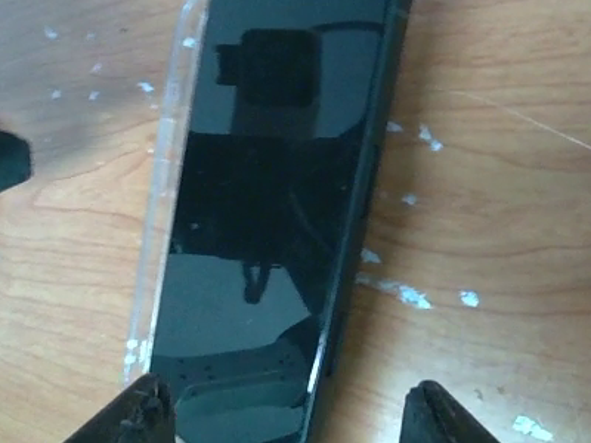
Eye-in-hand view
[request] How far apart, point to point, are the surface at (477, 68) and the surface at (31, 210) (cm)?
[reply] About 21.0 centimeters
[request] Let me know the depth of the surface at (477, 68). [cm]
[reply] About 14.4 centimeters
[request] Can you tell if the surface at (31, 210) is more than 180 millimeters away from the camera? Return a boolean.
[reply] True
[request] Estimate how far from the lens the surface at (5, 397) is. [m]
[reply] About 0.272 meters
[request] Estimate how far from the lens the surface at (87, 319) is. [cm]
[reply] About 23.6 centimeters
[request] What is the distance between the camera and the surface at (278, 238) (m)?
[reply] About 0.152 meters
